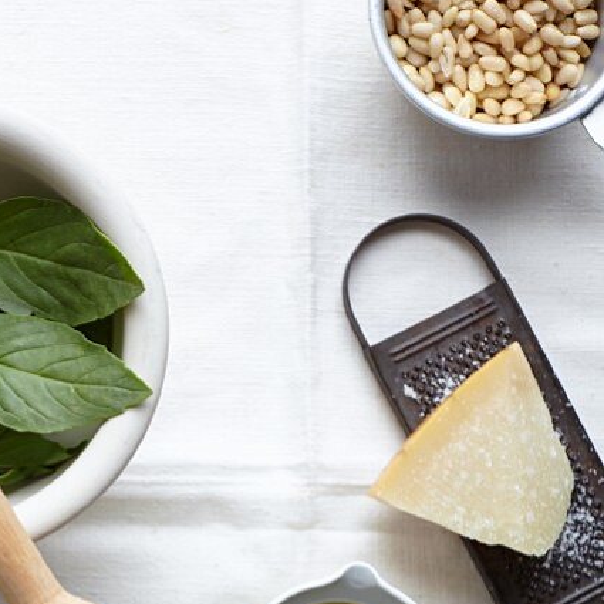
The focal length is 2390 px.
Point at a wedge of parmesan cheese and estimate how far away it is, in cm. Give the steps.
Pixel: (488, 462)
Endpoints: (466, 536), (519, 347)
Span in pixels = sqrt((519 - 466)**2 + (536 - 347)**2) = 196 px
Actual span ~ 6.3 cm
Depth = focal length * actual span / span in pixels = 2390 * 6.3 / 196 = 76.8 cm
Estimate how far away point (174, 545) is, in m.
0.78
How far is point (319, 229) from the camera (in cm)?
78.4
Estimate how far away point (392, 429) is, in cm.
78.4
